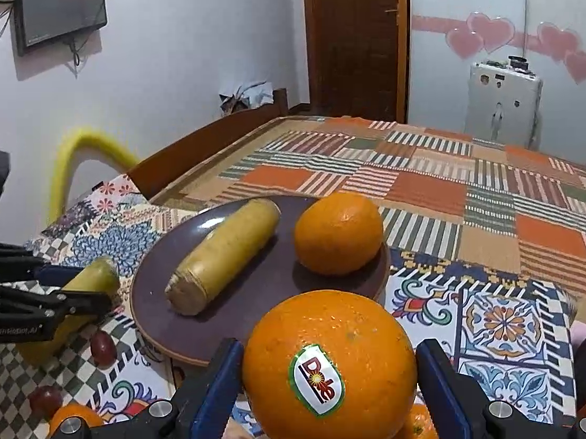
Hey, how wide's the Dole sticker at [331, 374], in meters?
0.015 meters
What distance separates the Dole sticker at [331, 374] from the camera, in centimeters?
9.2 centimeters
